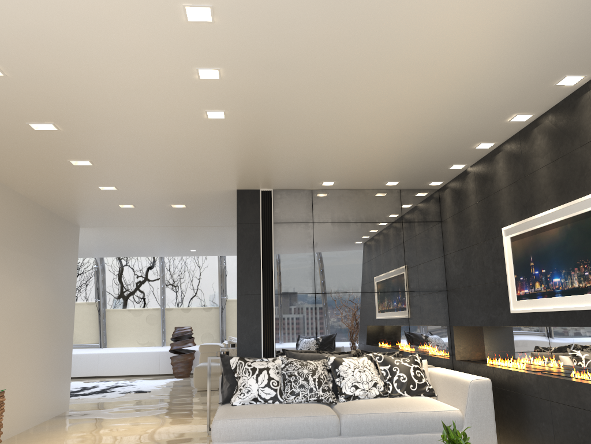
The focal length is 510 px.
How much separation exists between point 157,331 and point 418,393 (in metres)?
9.72

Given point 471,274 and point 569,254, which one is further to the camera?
point 471,274

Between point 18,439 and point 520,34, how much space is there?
6.49 meters

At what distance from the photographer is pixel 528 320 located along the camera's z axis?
451cm

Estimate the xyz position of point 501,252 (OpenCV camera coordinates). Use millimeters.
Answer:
(2009, 302, 4998)

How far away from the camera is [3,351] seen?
590 centimetres

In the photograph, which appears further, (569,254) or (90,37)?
(569,254)

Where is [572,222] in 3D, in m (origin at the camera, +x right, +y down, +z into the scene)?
(2.10, 0.01, 3.87)

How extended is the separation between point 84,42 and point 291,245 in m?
3.76

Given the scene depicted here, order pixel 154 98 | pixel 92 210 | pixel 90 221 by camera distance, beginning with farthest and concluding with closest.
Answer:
1. pixel 90 221
2. pixel 92 210
3. pixel 154 98

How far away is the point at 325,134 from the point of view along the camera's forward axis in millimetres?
4616

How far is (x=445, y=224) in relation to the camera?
641 centimetres

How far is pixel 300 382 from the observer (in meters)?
5.18

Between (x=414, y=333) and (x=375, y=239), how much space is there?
124 centimetres

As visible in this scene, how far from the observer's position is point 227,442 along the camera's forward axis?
453 centimetres

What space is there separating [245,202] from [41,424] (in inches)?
161

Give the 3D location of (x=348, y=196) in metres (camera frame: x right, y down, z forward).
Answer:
(0.67, -0.32, 6.52)

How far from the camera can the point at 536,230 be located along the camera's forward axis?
14.3 ft

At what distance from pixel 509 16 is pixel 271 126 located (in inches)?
82.5

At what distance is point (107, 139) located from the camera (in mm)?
4599

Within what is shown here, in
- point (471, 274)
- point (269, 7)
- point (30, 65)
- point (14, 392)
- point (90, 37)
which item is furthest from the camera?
point (14, 392)

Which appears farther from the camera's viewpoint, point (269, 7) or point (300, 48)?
point (300, 48)

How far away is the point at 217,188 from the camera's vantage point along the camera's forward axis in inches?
249
